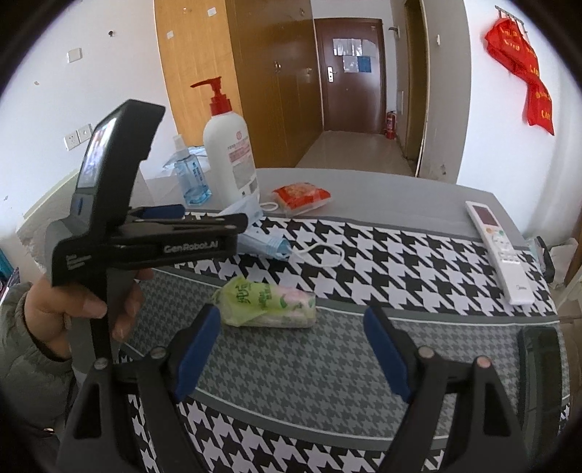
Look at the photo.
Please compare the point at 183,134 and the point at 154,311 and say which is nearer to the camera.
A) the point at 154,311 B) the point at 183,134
A
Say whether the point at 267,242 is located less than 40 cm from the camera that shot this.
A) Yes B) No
A
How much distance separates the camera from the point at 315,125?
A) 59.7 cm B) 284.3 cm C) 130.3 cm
B
